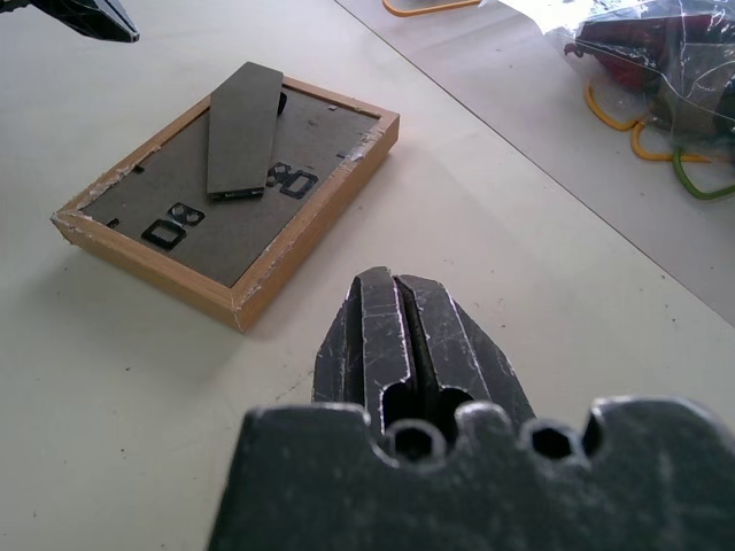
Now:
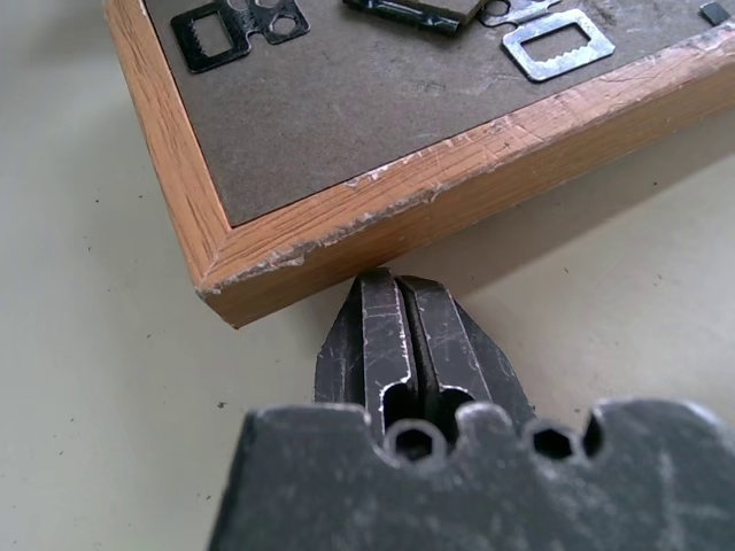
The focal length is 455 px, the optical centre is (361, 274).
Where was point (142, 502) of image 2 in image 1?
[70, 431]
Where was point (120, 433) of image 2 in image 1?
[61, 398]
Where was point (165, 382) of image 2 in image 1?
[92, 374]
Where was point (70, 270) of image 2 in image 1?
[40, 315]
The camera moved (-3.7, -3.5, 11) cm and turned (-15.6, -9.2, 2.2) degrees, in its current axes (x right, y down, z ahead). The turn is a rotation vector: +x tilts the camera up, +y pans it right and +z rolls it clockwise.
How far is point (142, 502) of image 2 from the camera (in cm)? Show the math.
Same point in image 1: (70, 431)
Lens distortion: small
Corrected for the turn = (70, 431) rotated by (15.6, 9.2, -2.2) degrees = (179, 302)
Disparity in y = 302 - 502 = -200 px
Pixels from centre = 302 - 274 = 28 px
Depth = (focal length * move down - pixels from centre * move ahead) / disparity = (455 * (-3.5) - 28 * 11) / (-200) = (-1592.5 - 308) / (-200) = -1900.5 / (-200) = 9.5 cm
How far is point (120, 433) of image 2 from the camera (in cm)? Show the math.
Same point in image 1: (61, 398)
Lens distortion: small
Corrected for the turn = (61, 398) rotated by (15.6, 9.2, -2.2) degrees = (167, 275)
Disparity in y = 275 - 433 = -158 px
Pixels from centre = 275 - 274 = 1 px
Depth = (focal length * move down - pixels from centre * move ahead) / disparity = (455 * (-3.5) - 1 * 11) / (-158) = (-1592.5 - 11) / (-158) = -1603.5 / (-158) = 10.1 cm
